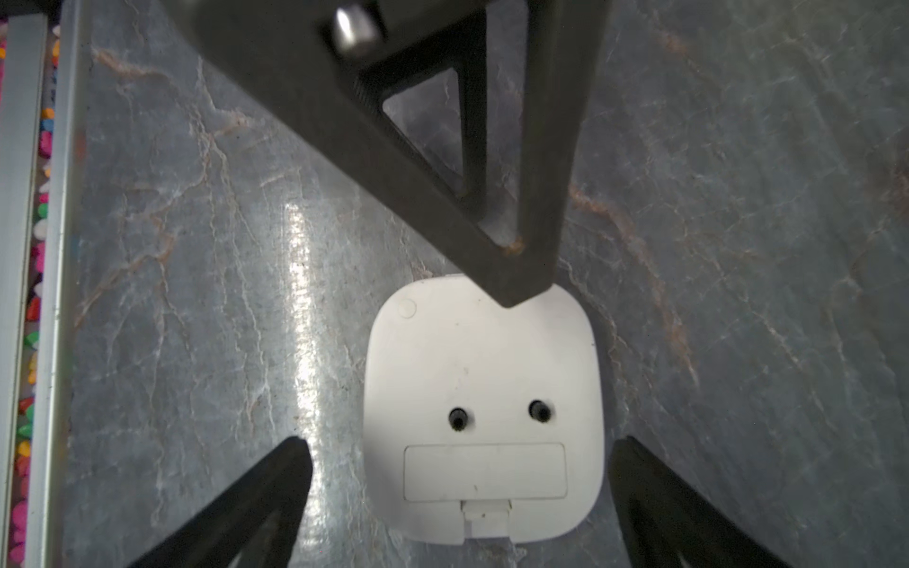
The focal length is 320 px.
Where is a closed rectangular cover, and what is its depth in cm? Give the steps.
Pixel: (484, 472)
Opposite edges: (404, 473), (566, 470)
Size in the image = sqrt((566 - 404)**2 + (473 - 470)**2) = 162 px
Physical size ~ 5.7 cm
Distance = focal length * physical size / size in the image = 320 * 5.7 / 162 = 11.3 cm
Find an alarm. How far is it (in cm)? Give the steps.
Pixel: (484, 393)
Opposite edges: (363, 412), (603, 405)
Size in the image = sqrt((603 - 363)**2 + (412 - 405)**2) = 240 px
Physical size ~ 8.8 cm
Distance = focal length * physical size / size in the image = 320 * 8.8 / 240 = 11.7 cm
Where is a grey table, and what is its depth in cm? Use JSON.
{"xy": [197, 295], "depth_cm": 16.1}
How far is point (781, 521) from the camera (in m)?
0.15
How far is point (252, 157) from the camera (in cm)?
17.4
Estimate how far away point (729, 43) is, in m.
0.19
